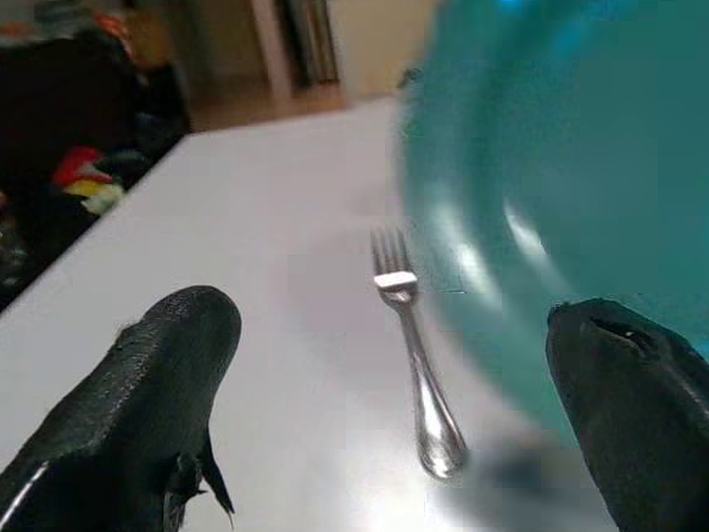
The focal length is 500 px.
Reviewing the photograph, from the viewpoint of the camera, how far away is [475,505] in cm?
17.7

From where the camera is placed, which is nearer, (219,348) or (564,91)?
(219,348)

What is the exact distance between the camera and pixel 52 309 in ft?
1.200

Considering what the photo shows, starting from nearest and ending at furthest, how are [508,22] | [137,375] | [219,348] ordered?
[137,375]
[219,348]
[508,22]

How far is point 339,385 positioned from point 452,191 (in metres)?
0.107

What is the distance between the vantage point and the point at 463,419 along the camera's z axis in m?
0.209

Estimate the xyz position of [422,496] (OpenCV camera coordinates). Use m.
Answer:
(0.025, 0.087, 0.184)

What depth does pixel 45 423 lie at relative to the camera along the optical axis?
0.064 metres

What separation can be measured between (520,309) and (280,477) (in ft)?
0.385

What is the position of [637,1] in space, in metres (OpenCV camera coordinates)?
(0.093, -0.087, 0.164)

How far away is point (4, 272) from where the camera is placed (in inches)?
40.05

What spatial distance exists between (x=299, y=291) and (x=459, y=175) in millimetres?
154

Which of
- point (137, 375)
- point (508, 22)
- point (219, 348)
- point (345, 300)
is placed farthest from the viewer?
point (345, 300)

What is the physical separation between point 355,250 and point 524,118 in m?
0.183

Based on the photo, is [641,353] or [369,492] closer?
[641,353]

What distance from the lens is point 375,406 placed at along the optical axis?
22.4 centimetres

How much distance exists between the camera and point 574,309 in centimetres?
8.9

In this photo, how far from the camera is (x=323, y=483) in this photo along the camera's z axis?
0.194 metres

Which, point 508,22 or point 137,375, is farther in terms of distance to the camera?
point 508,22

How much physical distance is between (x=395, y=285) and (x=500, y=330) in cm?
11.1

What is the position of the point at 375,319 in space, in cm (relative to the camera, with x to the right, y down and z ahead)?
(1.2, 3.1, 28.0)

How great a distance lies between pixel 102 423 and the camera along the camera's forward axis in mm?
59

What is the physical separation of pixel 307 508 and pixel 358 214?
0.259 m
